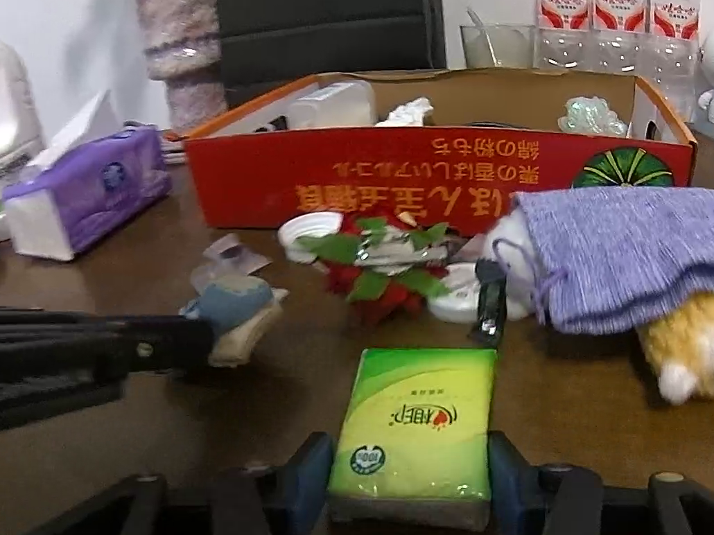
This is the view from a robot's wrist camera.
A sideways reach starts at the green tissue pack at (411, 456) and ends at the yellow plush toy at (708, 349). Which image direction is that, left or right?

right

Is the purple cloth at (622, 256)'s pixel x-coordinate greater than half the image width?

yes

